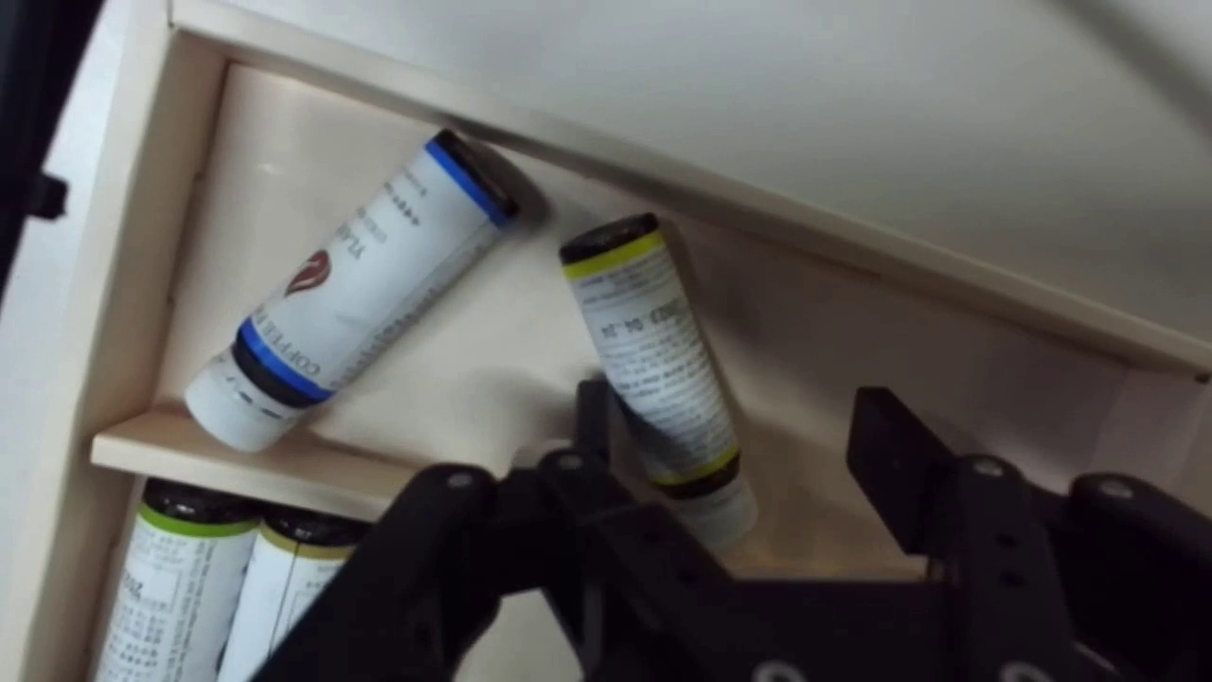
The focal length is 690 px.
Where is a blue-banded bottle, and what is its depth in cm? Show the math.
Position in the image: (370, 284)
Edge pixels: (208, 433), (488, 169)
Size in pixels = √((488 − 208)² + (433 − 169)²) = 385 px
Real size ≈ 7.9 cm
Distance from the camera = focal length × real size ÷ size in pixels = 690 × 7.9 ÷ 385 = 14.2 cm
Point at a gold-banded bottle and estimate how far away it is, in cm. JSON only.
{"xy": [284, 586], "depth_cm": 15.0}
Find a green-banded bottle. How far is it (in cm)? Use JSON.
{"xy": [180, 586], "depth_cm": 14.5}
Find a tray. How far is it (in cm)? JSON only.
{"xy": [123, 238], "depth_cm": 13.0}
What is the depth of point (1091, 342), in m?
0.19
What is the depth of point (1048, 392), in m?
0.19
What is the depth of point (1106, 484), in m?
0.12
